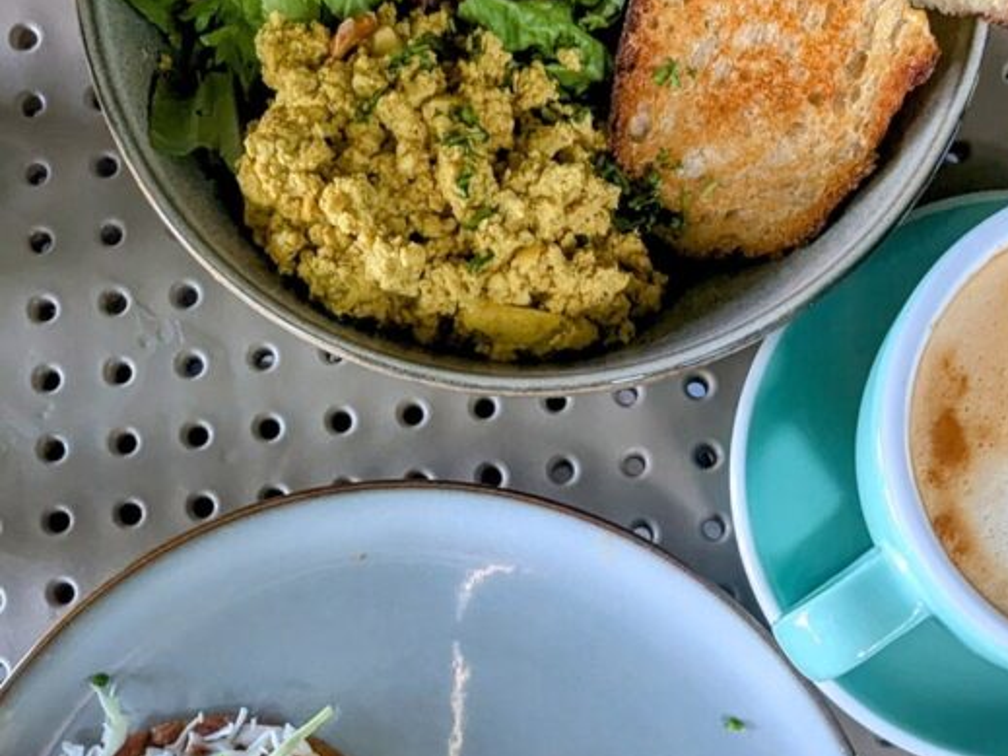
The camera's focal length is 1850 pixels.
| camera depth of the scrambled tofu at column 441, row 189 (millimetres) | 425 |
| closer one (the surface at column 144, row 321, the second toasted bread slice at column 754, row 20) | second toasted bread slice at column 754, row 20 |
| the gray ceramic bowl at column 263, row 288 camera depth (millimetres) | 424 |
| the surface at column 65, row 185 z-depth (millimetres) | 530 |
